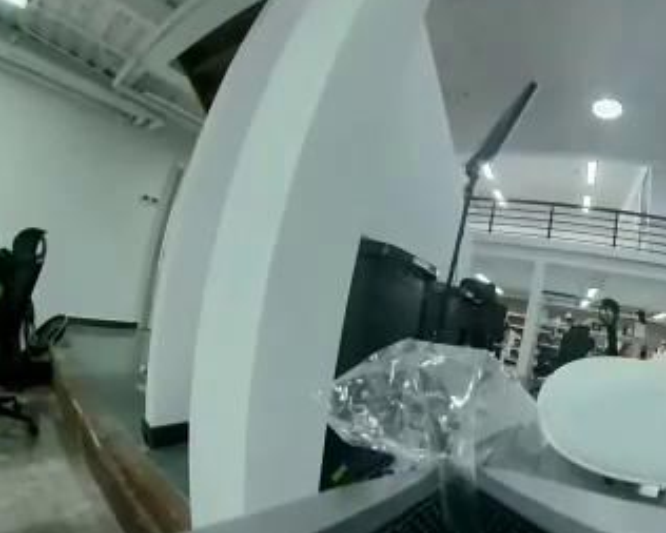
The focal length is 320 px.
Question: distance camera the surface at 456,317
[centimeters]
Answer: Around 191.3cm

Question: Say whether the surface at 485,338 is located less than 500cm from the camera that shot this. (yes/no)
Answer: Yes

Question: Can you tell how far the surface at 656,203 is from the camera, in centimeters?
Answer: Around 411.3cm

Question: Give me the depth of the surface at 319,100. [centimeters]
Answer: Around 62.0cm

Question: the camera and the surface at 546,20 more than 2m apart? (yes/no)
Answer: Yes

